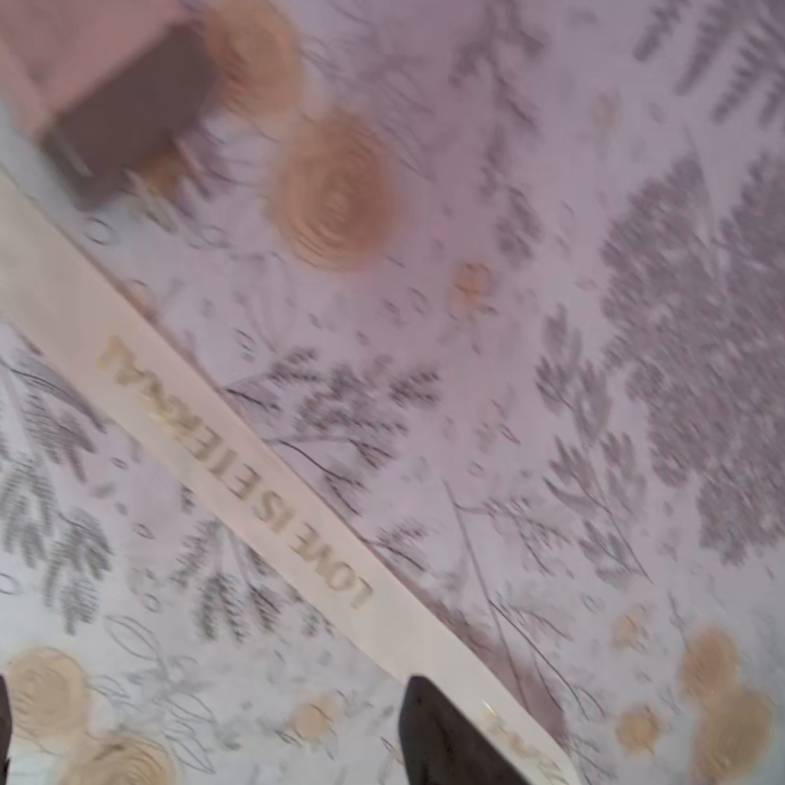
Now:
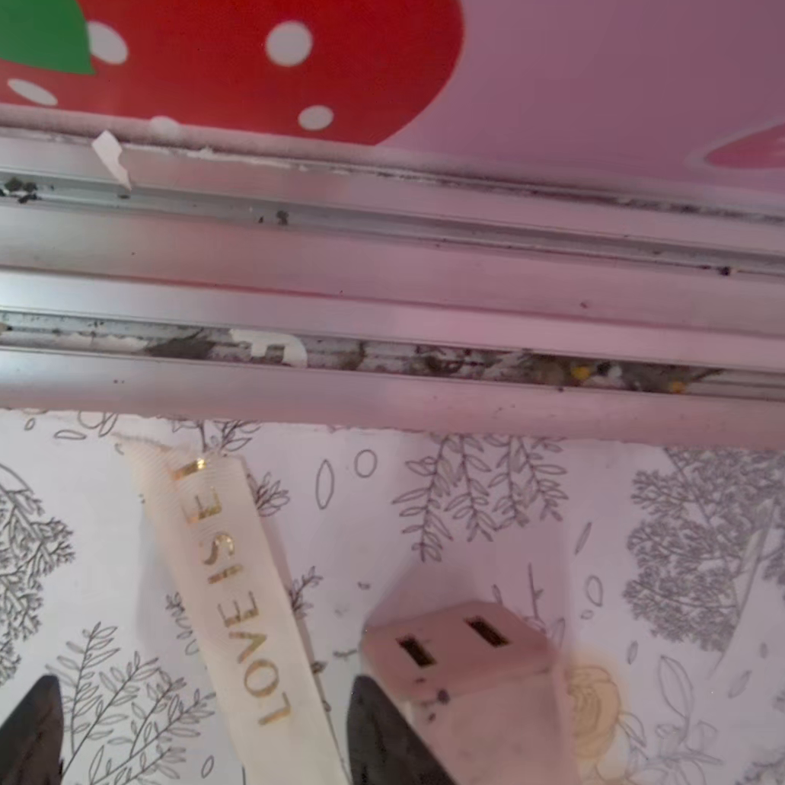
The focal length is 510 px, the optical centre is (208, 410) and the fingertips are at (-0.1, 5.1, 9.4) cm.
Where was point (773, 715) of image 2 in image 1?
out of view
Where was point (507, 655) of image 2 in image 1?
out of view
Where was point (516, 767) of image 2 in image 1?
[99, 12]
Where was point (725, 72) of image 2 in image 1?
out of view
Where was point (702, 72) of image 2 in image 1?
out of view
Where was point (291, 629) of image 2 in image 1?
out of view
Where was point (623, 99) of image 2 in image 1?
out of view
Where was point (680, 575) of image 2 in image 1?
out of view
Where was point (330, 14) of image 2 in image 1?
out of view
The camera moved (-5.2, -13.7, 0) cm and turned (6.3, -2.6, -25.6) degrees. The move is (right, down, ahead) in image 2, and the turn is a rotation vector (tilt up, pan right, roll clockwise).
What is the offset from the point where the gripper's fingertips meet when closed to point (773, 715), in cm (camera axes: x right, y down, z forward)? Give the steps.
Same point in image 1: out of view, so can't triangulate
Depth by eye: about 15.0 cm
Right of the camera: about 16.7 cm
Down from the camera: about 8.3 cm
Offset = (right, down, depth) - fingertips = (16.7, 8.3, 15.0) - (-0.1, 5.1, 9.4) = (16.8, 3.2, 5.6) cm
If I closed now, would that point be between the fingertips? no
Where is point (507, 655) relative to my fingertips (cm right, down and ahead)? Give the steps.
Same point in image 1: out of view, so can't triangulate
Depth by eye: about 11.2 cm
Right of the camera: about 6.6 cm
Down from the camera: about 5.0 cm
Offset = (right, down, depth) - fingertips = (6.6, 5.0, 11.2) - (-0.1, 5.1, 9.4) = (6.7, -0.1, 1.8) cm
If I closed now, would that point be between the fingertips? no
